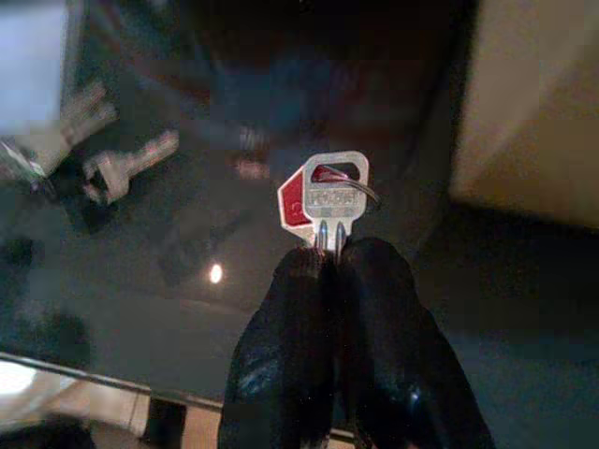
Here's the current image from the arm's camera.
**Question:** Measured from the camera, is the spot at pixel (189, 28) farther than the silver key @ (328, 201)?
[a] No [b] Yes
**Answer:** b

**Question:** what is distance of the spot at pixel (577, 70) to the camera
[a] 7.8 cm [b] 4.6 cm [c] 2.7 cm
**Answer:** a

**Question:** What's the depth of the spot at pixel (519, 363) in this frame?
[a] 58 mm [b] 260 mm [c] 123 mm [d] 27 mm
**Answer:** c

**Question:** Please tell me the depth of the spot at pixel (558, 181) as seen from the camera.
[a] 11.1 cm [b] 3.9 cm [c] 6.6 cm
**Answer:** a

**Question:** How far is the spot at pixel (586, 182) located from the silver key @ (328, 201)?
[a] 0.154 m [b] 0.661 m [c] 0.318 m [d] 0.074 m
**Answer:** d

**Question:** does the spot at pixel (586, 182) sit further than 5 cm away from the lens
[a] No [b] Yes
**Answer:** b

